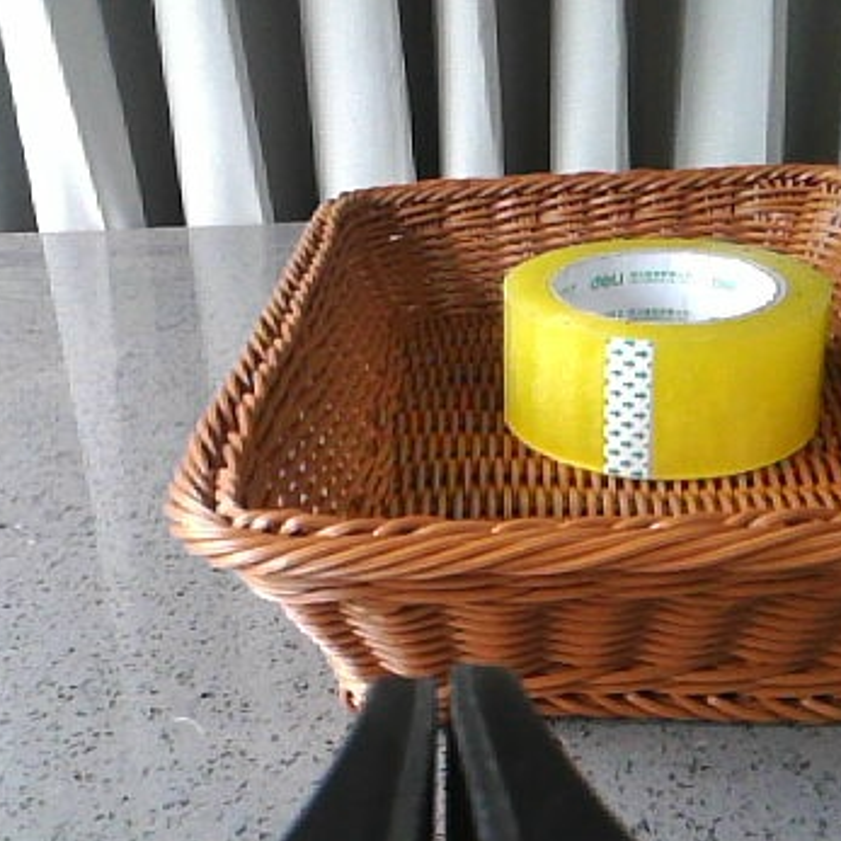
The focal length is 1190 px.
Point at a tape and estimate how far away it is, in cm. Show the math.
Pixel: (662, 359)
Edges: (505, 358), (822, 358)
Size in the image = 822 − 505 = 317 px
Actual size ≈ 10.7 cm
Distance = focal length × actual size ÷ size in the image = 1190 × 10.7 ÷ 317 = 40.2 cm
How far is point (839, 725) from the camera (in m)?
0.29
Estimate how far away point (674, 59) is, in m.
0.74
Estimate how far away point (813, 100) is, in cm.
76.5
